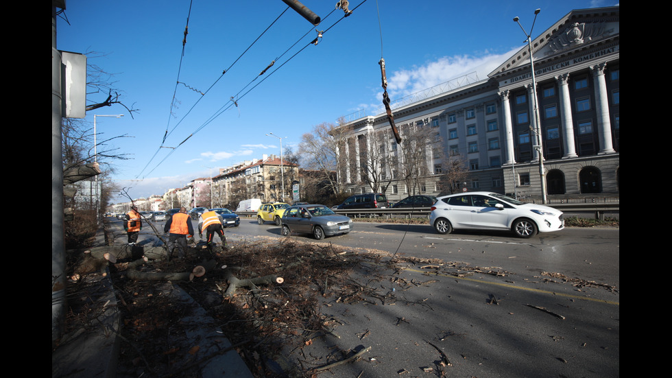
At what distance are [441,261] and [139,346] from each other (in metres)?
6.02

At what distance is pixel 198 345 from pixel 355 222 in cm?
1735

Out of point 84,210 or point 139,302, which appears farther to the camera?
point 84,210

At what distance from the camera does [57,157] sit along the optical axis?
3354mm

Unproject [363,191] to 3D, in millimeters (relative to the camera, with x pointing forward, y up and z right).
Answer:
(54375, -369, 4977)

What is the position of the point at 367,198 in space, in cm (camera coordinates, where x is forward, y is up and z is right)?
(2573, -81, 270)

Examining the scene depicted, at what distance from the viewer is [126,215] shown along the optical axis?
11.5m

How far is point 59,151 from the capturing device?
134 inches

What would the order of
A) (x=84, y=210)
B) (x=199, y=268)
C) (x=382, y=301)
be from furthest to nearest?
(x=84, y=210), (x=199, y=268), (x=382, y=301)

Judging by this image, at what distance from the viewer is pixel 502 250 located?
820 cm

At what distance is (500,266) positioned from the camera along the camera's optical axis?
650cm

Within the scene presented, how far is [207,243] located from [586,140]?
45.7m

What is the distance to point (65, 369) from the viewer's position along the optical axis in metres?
2.80

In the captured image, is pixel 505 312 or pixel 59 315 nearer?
pixel 59 315

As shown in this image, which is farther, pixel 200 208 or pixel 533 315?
pixel 200 208

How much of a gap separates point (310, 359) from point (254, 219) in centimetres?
2988

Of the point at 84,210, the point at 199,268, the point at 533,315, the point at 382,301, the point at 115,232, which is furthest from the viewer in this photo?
the point at 115,232

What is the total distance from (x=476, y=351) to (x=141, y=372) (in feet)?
11.3

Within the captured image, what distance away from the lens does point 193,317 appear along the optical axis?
165 inches

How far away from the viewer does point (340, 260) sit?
718 centimetres

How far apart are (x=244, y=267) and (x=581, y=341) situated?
5.48m

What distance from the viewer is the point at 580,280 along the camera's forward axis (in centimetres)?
523

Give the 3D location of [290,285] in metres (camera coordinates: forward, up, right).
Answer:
(5.50, -1.74, -0.83)
